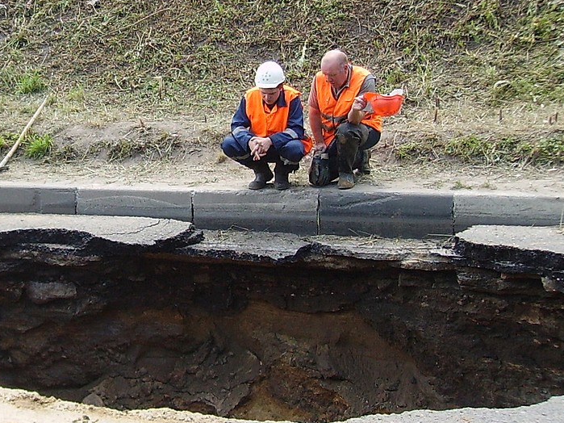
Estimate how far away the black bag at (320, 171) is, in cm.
752.3
